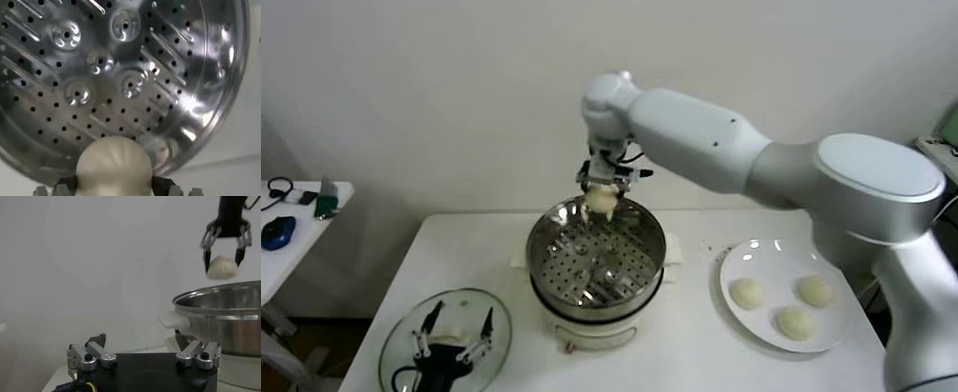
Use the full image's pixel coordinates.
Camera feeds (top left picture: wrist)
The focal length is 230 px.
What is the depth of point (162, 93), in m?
0.323
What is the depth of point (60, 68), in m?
0.294
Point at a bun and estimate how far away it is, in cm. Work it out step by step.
Pixel: (113, 165)
Endpoints: (76, 169), (152, 169)
Apparent size = 152 - 76 = 76 px
Physical size ≈ 7.7 cm
Distance from the camera = focal length × physical size / apparent size = 230 × 7.7 / 76 = 23.3 cm
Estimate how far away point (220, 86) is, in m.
0.268
